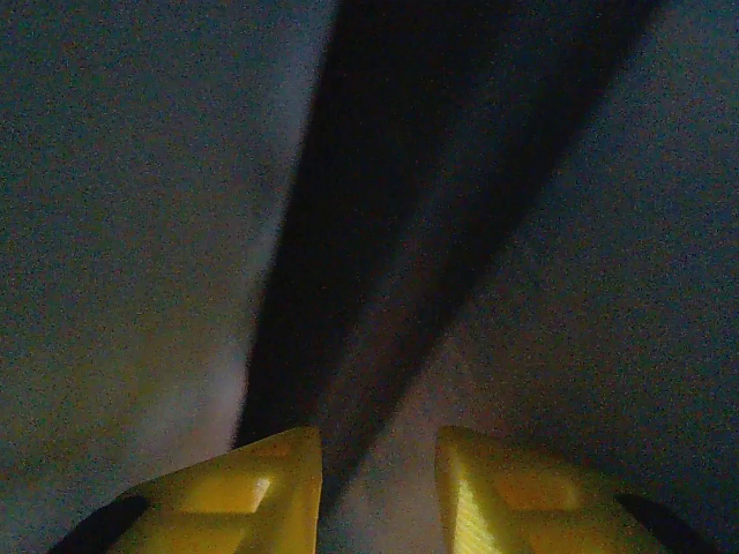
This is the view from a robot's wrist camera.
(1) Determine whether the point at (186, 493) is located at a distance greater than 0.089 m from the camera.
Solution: nope
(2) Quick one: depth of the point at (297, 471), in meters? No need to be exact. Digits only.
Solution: 0.07
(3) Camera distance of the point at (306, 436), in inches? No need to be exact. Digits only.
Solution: 3
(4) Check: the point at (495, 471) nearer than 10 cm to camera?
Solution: yep
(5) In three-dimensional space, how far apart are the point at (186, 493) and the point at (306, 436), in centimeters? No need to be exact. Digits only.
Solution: 2
